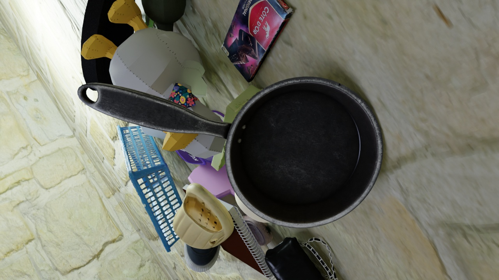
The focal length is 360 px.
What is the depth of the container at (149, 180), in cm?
100.7
